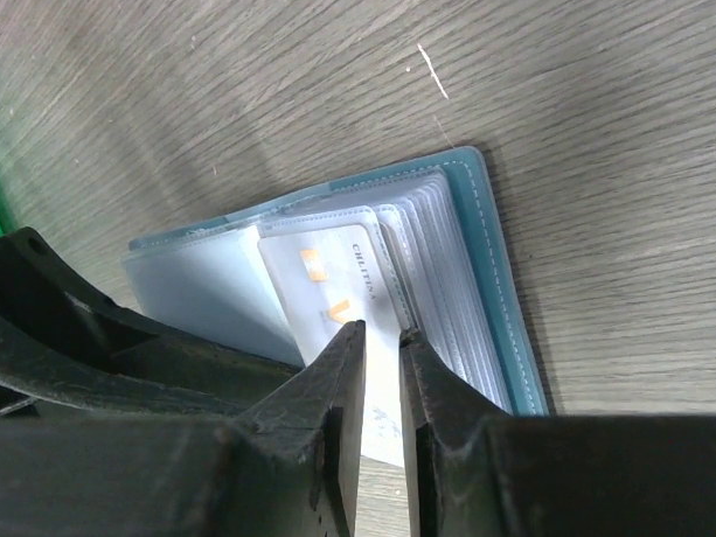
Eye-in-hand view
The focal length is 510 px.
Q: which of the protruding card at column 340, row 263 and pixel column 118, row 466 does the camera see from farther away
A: Probably the protruding card at column 340, row 263.
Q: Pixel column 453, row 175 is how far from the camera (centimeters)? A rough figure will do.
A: That's 14 cm.
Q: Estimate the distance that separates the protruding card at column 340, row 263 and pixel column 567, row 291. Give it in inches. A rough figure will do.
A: About 3 in.
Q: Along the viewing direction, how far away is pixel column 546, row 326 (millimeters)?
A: 153 mm or so.
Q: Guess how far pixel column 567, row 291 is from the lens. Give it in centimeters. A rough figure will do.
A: It's 14 cm away.
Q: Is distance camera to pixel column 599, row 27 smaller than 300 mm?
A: yep
